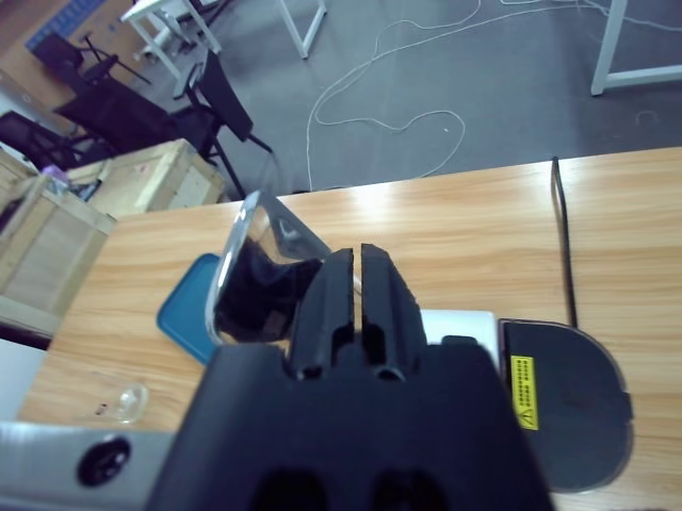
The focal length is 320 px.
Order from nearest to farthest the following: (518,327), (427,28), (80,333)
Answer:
1. (518,327)
2. (80,333)
3. (427,28)

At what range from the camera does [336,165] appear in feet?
6.116

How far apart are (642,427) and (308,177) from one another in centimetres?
183.5

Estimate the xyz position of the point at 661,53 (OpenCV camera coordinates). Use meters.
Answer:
(1.489, -1.035, 1.420)

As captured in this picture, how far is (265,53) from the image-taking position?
9.815ft

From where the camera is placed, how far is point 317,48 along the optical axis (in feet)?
8.779

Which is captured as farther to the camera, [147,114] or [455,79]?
[455,79]

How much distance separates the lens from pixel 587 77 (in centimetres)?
151.1

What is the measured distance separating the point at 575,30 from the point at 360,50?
4.608 ft

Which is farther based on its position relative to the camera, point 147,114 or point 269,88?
point 269,88

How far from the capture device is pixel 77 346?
2.209 feet

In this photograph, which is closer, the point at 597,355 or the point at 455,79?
the point at 597,355

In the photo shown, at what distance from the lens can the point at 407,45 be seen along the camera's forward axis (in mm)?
2212

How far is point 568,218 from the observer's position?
0.421 meters

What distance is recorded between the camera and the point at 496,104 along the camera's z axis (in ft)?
5.366

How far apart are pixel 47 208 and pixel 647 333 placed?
1.365 metres

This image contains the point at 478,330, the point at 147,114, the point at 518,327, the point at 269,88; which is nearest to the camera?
the point at 478,330

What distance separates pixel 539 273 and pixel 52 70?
457.1 cm

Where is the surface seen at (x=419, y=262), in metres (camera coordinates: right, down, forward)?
(0.104, -0.011, 0.474)

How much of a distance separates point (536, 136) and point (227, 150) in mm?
2038

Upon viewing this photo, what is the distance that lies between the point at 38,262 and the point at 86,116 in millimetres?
912

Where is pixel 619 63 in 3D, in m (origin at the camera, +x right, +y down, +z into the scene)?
(1.312, -1.006, 1.482)

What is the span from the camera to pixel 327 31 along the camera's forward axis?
9.057 feet
